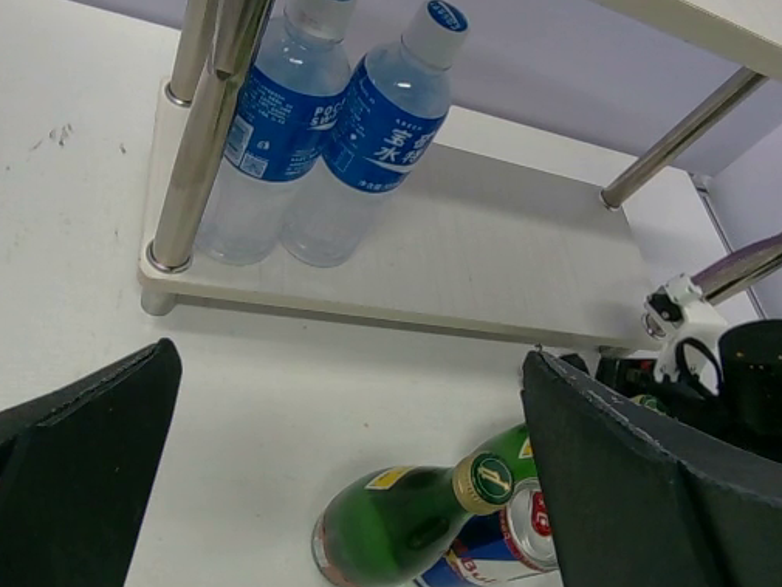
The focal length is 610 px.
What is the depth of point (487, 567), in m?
0.367
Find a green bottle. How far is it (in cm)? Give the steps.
Position in the image: (386, 528)
Edge pixels: (379, 472), (440, 554)
Size in pixels = √((440 − 379)² + (554 − 472)²) = 102 px
Real size ≈ 5.7 cm
Depth = focal length × real size / size in pixels = 610 × 5.7 / 102 = 34.1 cm
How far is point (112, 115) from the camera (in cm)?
53.6
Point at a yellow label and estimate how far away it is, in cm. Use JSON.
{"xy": [386, 479], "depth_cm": 35.5}
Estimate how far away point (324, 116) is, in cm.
33.2
